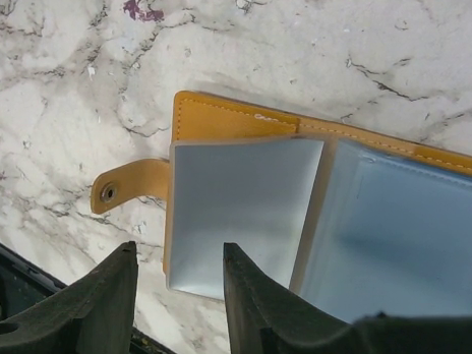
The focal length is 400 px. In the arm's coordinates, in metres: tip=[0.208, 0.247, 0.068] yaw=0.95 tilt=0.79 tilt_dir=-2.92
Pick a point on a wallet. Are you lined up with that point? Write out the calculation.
Wallet: at (366, 222)
Going straight down, the gripper lands at: (224, 223)
Offset right in the picture: about 0.054 m
Offset up in the picture: about 0.008 m
Picture right, in the arm's axes = (cos(yaw), sin(yaw)) = (cos(0.95), sin(0.95)) = (0.582, 0.813)
Picture up, in the arm's axes = (-sin(yaw), cos(yaw)) = (-0.813, 0.582)
Move = offset right * picture right + offset up * picture up = 0.054 * (0.582, 0.813) + 0.008 * (-0.813, 0.582) = (0.025, 0.049) m
Goal = tip + move = (0.208, 0.247) + (0.025, 0.049) = (0.233, 0.296) m
Length of the move = sqrt(0.025^2 + 0.049^2) = 0.055 m
Lined up (within 0.02 m)? 0.055 >= 0.02, so no
